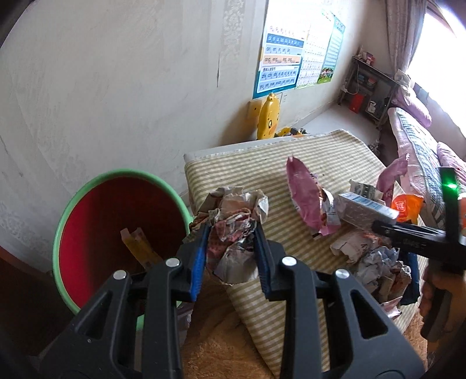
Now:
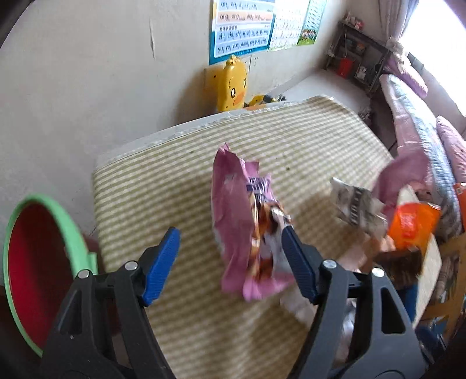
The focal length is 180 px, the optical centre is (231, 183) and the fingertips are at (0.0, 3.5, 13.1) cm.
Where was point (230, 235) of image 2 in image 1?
[302, 201]
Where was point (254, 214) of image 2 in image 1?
[317, 186]
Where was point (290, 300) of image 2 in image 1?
[336, 243]
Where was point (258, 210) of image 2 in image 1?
[319, 187]
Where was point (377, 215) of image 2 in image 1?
[379, 200]
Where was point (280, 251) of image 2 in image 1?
[329, 210]
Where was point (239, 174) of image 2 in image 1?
[303, 170]
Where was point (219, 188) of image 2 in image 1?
[292, 177]
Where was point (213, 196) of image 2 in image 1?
[289, 182]
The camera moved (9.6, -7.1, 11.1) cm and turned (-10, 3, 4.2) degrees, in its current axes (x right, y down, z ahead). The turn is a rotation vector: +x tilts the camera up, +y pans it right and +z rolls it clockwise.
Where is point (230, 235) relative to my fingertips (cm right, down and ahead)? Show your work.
Same point in image 1: (302, 201)
Lens distortion: small
Without the rotation = (302, 201) rotated by (10, -3, -4.2) degrees = (291, 165)
Parallax in y = 165 - 235 = -70 px
Pixels from centre = 165 - 183 = -18 px
Depth = (focal length * move down - pixels from centre * move ahead) / parallax = (180 * (-7.1) - (-18) * 11.1) / (-70) = (-1278 - (-199.8)) / (-70) = -1078.2 / (-70) = 15.4 cm
Right of the camera: about -0.1 cm
Down from the camera: about 4.6 cm
Offset = (right, down, depth) - fingertips = (-0.1, 4.6, 15.4) - (0.0, 3.5, 13.1) = (-0.1, 1.1, 2.3) cm
Between the fingers? no
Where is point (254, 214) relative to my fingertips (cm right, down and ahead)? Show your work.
Same point in image 1: (317, 186)
Lens distortion: small
Without the rotation = (317, 186) rotated by (10, -3, -4.2) degrees = (306, 149)
Parallax in y = 149 - 214 = -65 px
Pixels from centre = 149 - 183 = -34 px
Depth = (focal length * move down - pixels from centre * move ahead) / parallax = (180 * (-7.1) - (-34) * 11.1) / (-65) = (-1278 - (-377.4)) / (-65) = -900.6 / (-65) = 13.9 cm
Right of the camera = (x - centre x) * depth / focal length = (254 - 231) * 13.9 / 180 = 1.8 cm
Down from the camera = (y - centre y) * depth / focal length = (214 - 183) * 13.9 / 180 = 2.4 cm
Offset = (right, down, depth) - fingertips = (1.8, 2.4, 13.9) - (0.0, 3.5, 13.1) = (1.8, -1.1, 0.8) cm
Between the fingers? maybe
